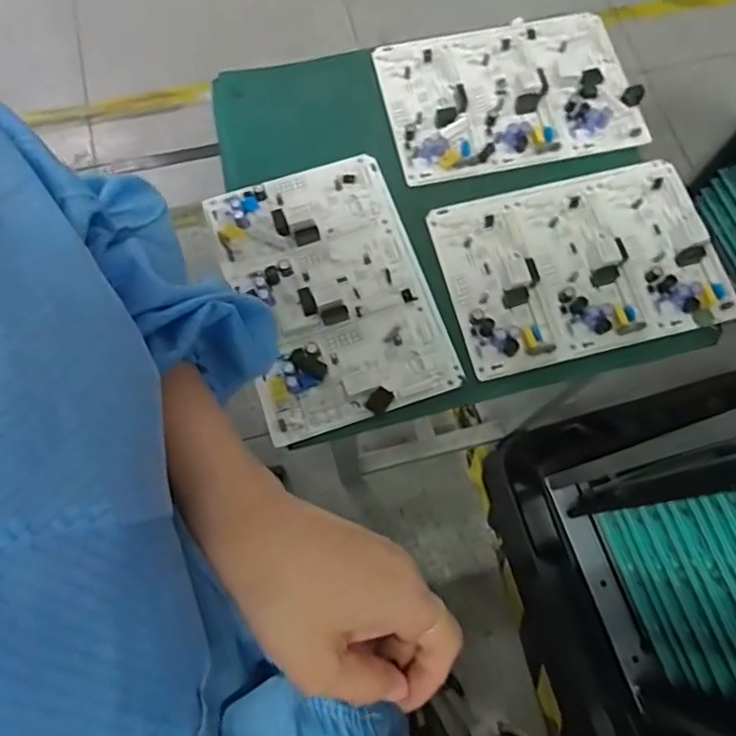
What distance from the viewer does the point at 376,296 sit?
1.621ft

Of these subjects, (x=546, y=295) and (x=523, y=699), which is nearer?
(x=546, y=295)

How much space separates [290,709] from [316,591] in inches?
6.83

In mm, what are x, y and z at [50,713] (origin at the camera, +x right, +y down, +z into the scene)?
(-93, 101, 181)

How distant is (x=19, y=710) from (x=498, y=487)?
0.921m

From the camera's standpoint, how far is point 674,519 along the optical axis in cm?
67.6

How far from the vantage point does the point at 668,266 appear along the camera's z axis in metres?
0.496

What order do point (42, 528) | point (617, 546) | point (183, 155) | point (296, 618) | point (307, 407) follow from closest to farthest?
point (42, 528) → point (296, 618) → point (307, 407) → point (617, 546) → point (183, 155)

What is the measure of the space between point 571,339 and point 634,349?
0.050 m

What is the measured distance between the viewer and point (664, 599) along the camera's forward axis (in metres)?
0.743

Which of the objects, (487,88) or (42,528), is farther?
(487,88)

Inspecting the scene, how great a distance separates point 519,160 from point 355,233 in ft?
0.534

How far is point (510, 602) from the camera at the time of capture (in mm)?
992

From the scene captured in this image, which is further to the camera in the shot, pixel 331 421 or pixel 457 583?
pixel 457 583

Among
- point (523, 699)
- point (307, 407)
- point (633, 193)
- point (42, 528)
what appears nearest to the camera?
point (42, 528)

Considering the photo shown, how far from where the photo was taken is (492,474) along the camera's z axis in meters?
1.034

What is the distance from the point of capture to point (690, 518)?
25.48 inches

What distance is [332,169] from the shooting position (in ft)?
1.732

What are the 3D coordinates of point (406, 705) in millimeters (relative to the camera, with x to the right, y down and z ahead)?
(19, 163, 297)

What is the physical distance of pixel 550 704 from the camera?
0.911m

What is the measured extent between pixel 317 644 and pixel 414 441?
2.294 ft

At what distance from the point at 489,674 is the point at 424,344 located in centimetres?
73.0

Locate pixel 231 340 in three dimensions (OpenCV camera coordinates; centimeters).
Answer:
(-7.3, -1.5, 32.5)
